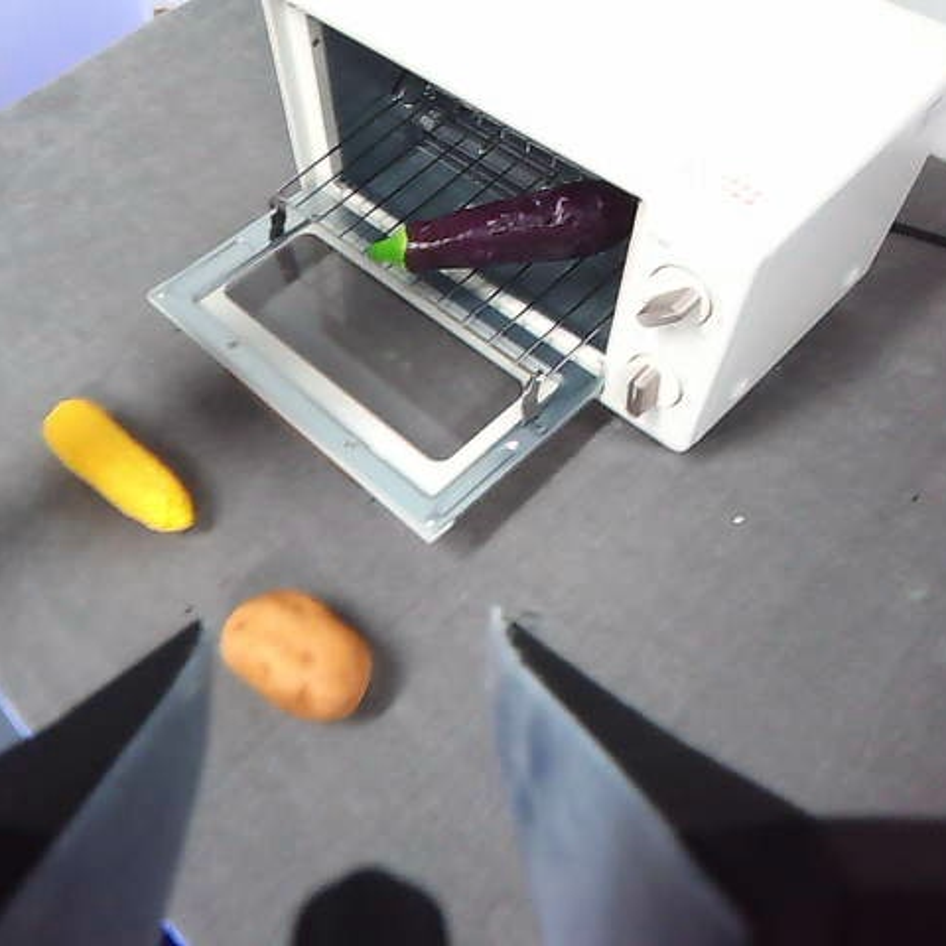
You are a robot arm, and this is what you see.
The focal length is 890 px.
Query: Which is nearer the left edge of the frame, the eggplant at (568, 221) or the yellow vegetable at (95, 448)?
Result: the yellow vegetable
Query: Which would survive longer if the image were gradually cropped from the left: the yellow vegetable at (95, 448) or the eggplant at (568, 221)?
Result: the eggplant
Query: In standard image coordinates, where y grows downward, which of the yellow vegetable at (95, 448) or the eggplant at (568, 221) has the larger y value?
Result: the yellow vegetable
